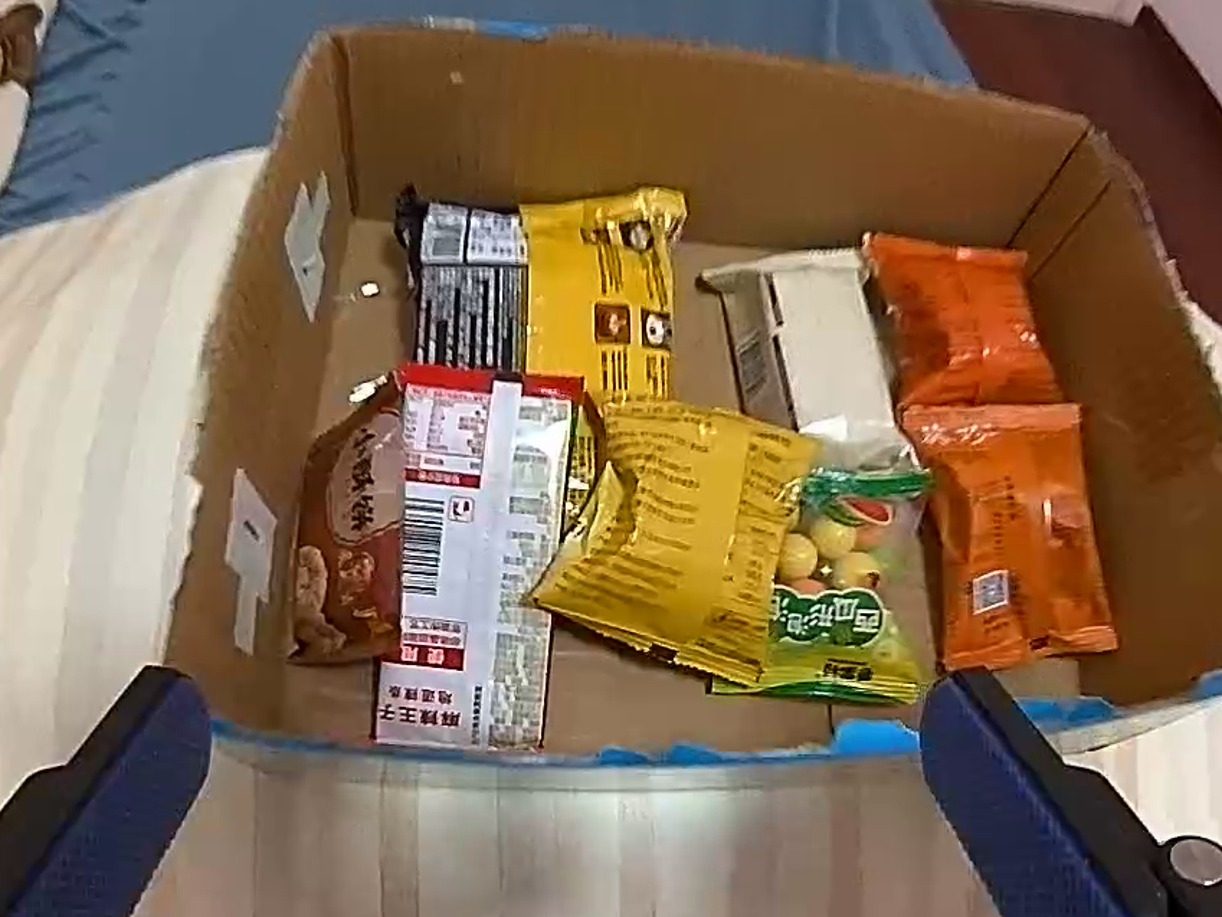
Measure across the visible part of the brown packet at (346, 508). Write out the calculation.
Real size ~ 7.9 cm
Opposite edges: (341, 664), (350, 412)
Size in the image = sqrt((350 - 341)**2 + (664 - 412)**2) = 252 px
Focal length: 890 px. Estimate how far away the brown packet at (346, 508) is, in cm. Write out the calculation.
Distance = focal length * real size / size in the image = 890 * 7.9 / 252 = 27.9 cm
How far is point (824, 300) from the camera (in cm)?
32.9
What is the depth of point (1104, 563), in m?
0.288
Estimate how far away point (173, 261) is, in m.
0.355
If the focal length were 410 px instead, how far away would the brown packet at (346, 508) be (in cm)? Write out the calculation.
Distance = focal length * real size / size in the image = 410 * 7.9 / 252 = 12.9 cm
